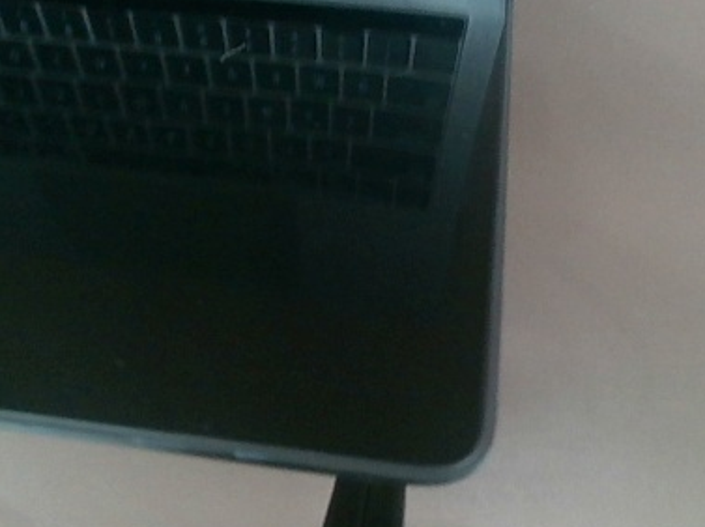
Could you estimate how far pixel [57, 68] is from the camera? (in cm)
roughly 20.2 cm
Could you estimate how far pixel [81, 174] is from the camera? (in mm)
roughly 161 mm
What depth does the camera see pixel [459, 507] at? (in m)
roughly 0.408 m
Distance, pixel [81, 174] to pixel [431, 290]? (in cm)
roughly 8.3 cm
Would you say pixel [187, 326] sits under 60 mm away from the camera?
no
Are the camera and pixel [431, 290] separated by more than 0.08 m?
yes
